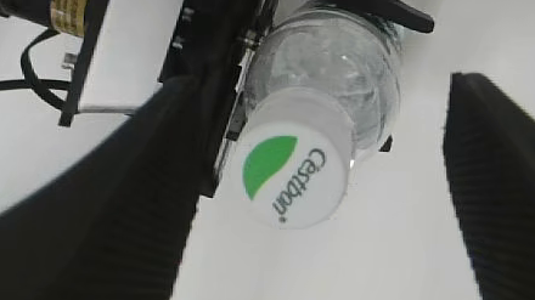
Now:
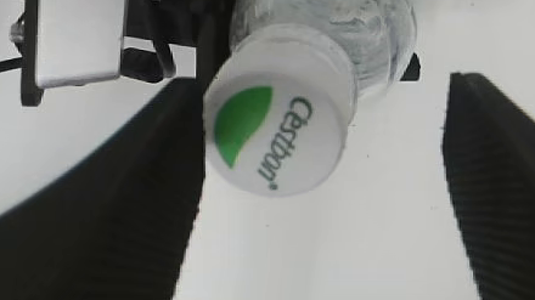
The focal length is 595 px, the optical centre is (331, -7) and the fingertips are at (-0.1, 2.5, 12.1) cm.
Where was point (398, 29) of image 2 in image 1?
[388, 103]
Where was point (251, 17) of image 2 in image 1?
[269, 77]
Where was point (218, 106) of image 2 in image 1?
[250, 147]
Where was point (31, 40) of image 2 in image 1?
[82, 69]
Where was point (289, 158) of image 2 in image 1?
[300, 197]
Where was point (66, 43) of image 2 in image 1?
[111, 76]
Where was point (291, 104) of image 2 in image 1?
[309, 153]
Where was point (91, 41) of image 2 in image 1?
[131, 78]
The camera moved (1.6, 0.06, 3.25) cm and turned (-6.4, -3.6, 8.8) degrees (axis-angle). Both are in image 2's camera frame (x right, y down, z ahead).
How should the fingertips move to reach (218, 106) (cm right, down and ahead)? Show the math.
Same point in image 1: (250, 147)
Lens distortion: small
Without the rotation = (250, 147) rotated by (6.4, 3.6, -8.8) degrees = (308, 85)
Shift in x = 308 - 218 = 90 px
Pixels from centre = 308 - 331 = -23 px
Depth = (focal length * move right - pixels from centre * move ahead) / shift = (595 * 1.6 - (-23) * 3.25) / 90 = (952 - (-74.75)) / 90 = 1026.75 / 90 = 11.4 cm
Right of the camera = (x - centre x) * depth / focal length = (218 - 331) * 11.4 / 595 = -2.2 cm
Down from the camera = (y - centre y) * depth / focal length = (106 - (-7)) * 11.4 / 595 = 2.2 cm
From the fingertips = (right, down, depth) - fingertips = (-2.2, 2.2, 11.4) - (-0.1, 2.5, 12.1) = (-2.1, -0.3, -0.7) cm
Between the fingers? maybe
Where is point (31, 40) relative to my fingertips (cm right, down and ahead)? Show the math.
Same point in image 1: (82, 69)
Lens distortion: small
Without the rotation = (82, 69) rotated by (6.4, 3.6, -8.8) degrees = (136, 34)
Shift in x = 136 - 31 = 105 px
Pixels from centre = 136 - 331 = -195 px
Depth = (focal length * move right - pixels from centre * move ahead) / shift = (595 * 1.6 - (-195) * 3.25) / 105 = (952 - (-633.75)) / 105 = 1585.75 / 105 = 15.1 cm
Right of the camera = (x - centre x) * depth / focal length = (31 - 331) * 15.1 / 595 = -7.6 cm
Down from the camera = (y - centre y) * depth / focal length = (40 - (-7)) * 15.1 / 595 = 1.2 cm
From the fingertips = (right, down, depth) - fingertips = (-7.6, 1.2, 15.1) - (-0.1, 2.5, 12.1) = (-7.5, -1.3, 3.0) cm
Between the fingers? no
